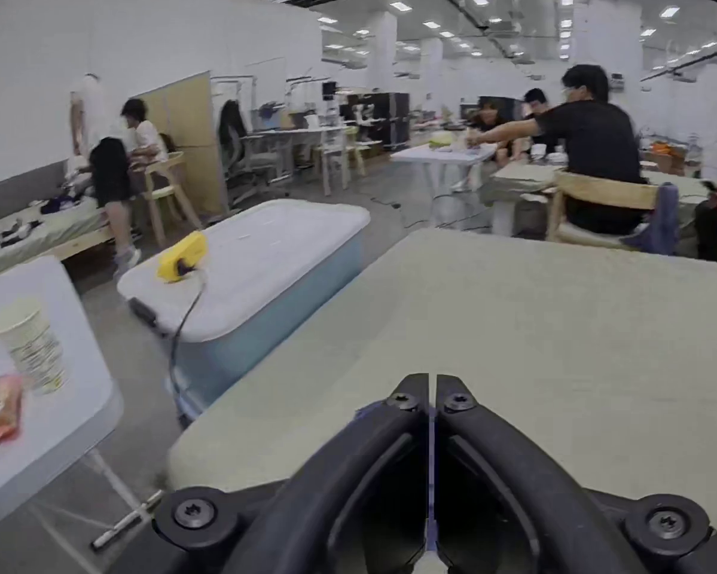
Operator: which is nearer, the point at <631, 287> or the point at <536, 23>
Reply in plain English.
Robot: The closer one is the point at <631, 287>.
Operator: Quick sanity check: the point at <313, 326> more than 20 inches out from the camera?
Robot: yes
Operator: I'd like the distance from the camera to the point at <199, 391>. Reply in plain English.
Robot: Around 26.0 inches.
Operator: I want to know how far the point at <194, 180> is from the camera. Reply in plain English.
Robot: Depth: 119.1 inches.
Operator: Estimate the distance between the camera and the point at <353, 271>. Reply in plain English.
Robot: Around 37.3 inches.
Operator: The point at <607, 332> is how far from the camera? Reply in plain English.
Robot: It's 23.8 inches away.
